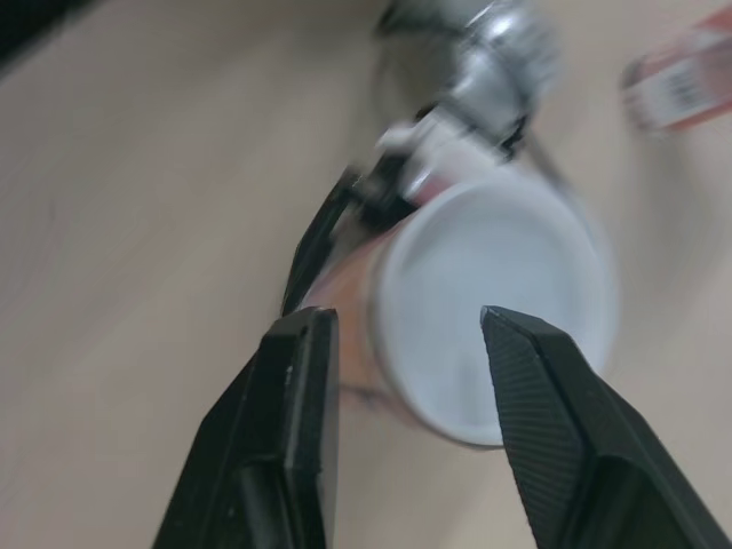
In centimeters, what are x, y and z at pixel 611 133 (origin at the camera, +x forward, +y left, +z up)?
(33.3, -18.5, 10.7)

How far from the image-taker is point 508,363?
0.09 m

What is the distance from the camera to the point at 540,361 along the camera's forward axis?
7.1 cm

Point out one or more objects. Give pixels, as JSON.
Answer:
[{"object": "white lid", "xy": [463, 280]}]

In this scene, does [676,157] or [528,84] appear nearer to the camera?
[528,84]

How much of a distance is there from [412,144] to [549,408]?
139mm

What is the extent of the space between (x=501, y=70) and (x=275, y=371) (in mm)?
216

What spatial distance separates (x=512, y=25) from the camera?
22.8 centimetres

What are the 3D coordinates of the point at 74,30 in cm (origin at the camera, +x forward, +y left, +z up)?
(21.7, 14.4, 12.1)

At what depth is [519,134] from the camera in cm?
24.9

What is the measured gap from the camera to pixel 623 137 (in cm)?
33.7

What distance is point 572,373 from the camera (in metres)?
0.07

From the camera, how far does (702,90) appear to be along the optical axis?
294mm

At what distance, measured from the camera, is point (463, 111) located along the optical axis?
0.22 meters

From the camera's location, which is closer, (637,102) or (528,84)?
(528,84)

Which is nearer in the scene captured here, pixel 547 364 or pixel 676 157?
pixel 547 364

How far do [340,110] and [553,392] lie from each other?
23.1 cm
